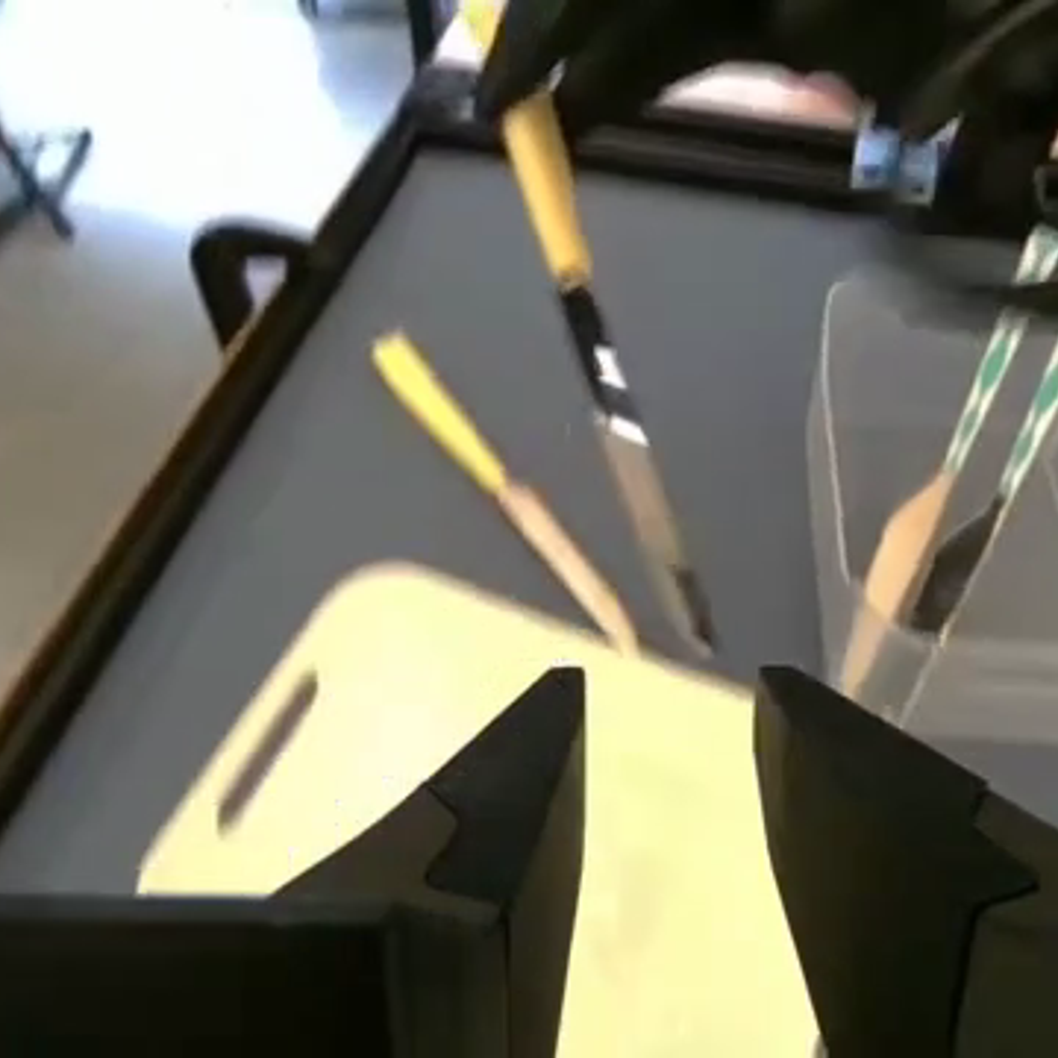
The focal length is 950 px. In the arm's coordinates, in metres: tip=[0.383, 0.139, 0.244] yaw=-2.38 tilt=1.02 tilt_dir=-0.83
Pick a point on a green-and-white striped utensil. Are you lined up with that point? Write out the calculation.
Green-and-white striped utensil: at (906, 539)
Where the gripper would land if lowered straight down: below the image
Gap right in the image ≈ 0.133 m
Gap up in the image ≈ 0.194 m
Image right, in the arm's axes = (cos(yaw), sin(yaw)) = (cos(-2.38), sin(-2.38)) = (-0.724, -0.690)
Image up, in the arm's axes = (-sin(yaw), cos(yaw)) = (0.690, -0.724)
Move = gap right × image right + gap up × image up = 0.133 × (-0.724, -0.690) + 0.194 × (0.690, -0.724) = (0.038, -0.232) m
Target = tip + move = (0.383, 0.139) + (0.038, -0.232) = (0.421, -0.093) m
Distance to move = √(0.038² + (-0.232)²) = 0.235 m
Lined up (within 0.02 m)? 0.235 ≥ 0.02, so no
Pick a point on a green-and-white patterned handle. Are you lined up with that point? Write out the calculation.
Green-and-white patterned handle: at (1044, 248)
Where the gripper would land if lowered straight down: below the image
Gap right in the image ≈ 0.201 m
Gap up in the image ≈ 0.308 m
Image right, in the arm's axes = (cos(yaw), sin(yaw)) = (cos(-2.38), sin(-2.38)) = (-0.724, -0.690)
Image up, in the arm's axes = (-sin(yaw), cos(yaw)) = (0.690, -0.724)
Move = gap right × image right + gap up × image up = 0.201 × (-0.724, -0.690) + 0.308 × (0.690, -0.724) = (0.067, -0.362) m
Target = tip + move = (0.383, 0.139) + (0.067, -0.362) = (0.450, -0.223) m
Distance to move = √(0.067² + (-0.362)²) = 0.368 m
Lined up (within 0.02 m)? 0.368 ≥ 0.02, so no
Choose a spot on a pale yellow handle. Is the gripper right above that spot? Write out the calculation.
Pale yellow handle: at (409, 377)
Where the gripper would land if lowered straight down: below the image
Gap right in the image ≈ -0.089 m
Gap up in the image ≈ 0.312 m
Image right, in the arm's axes = (cos(yaw), sin(yaw)) = (cos(-2.38), sin(-2.38)) = (-0.724, -0.690)
Image up, in the arm's axes = (-sin(yaw), cos(yaw)) = (0.690, -0.724)
Move = gap right × image right + gap up × image up = -0.089 × (-0.724, -0.690) + 0.312 × (0.690, -0.724) = (0.280, -0.164) m
Target = tip + move = (0.383, 0.139) + (0.280, -0.164) = (0.663, -0.025) m
Distance to move = √(0.280² + (-0.164)²) = 0.324 m
Lined up (within 0.02 m)? 0.324 ≥ 0.02, so no
